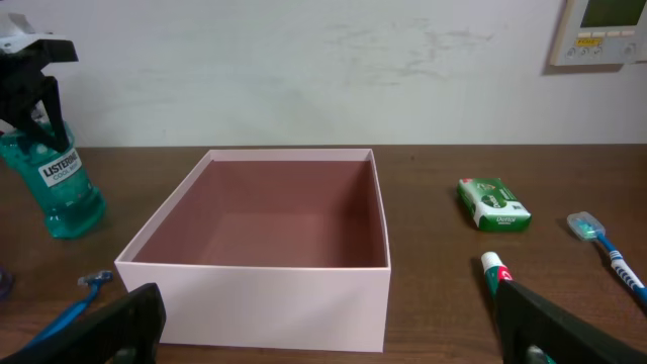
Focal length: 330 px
fingers to the toothbrush at pixel x=587, y=228 forward along the gripper's pointing direction ... 24 cm
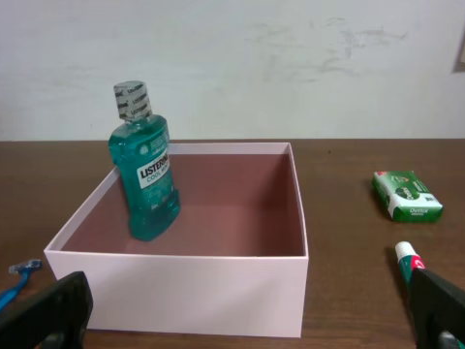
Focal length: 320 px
fingers to the teal mouthwash bottle forward along the gripper's pointing direction ... 23 cm
